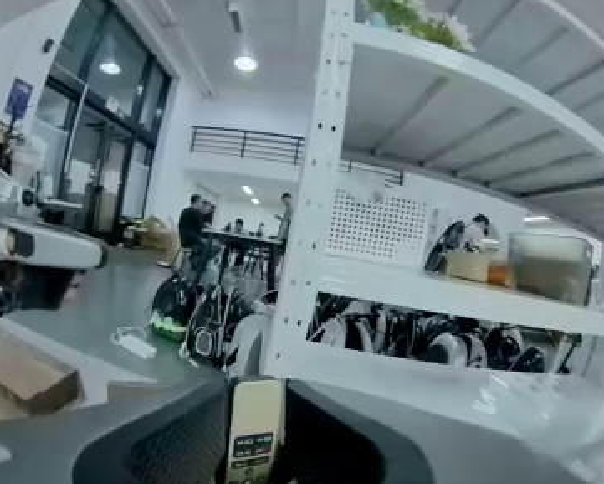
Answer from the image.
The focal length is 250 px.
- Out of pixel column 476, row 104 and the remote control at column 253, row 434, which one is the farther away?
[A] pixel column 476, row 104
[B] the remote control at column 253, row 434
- A
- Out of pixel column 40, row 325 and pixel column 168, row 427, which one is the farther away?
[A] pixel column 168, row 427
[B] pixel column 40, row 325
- B
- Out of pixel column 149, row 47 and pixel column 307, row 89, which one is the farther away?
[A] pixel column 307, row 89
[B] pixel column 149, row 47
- A
